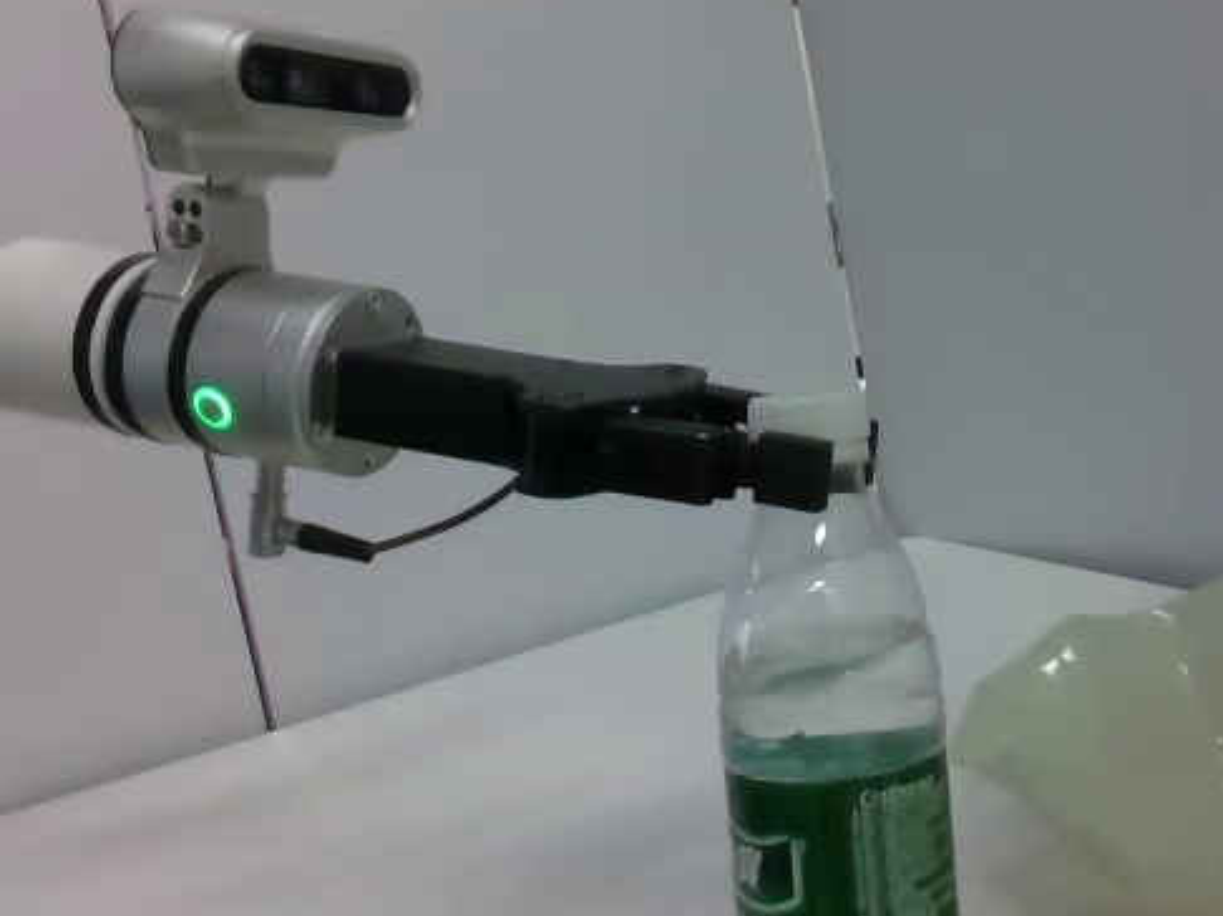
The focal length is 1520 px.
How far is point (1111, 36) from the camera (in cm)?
77.1
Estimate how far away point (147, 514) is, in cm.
79.7
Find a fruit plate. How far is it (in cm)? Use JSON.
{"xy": [1103, 726], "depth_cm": 55.3}
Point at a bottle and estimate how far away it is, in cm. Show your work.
Pixel: (831, 663)
Edge pixels: (721, 696), (939, 681)
Span in pixels = sqrt((939 - 721)^2 + (696 - 681)^2) = 219 px
Physical span ≈ 5.2 cm
Depth = focal length * physical span / span in pixels = 1520 * 5.2 / 219 = 36.1 cm
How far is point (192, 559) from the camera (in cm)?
80.8
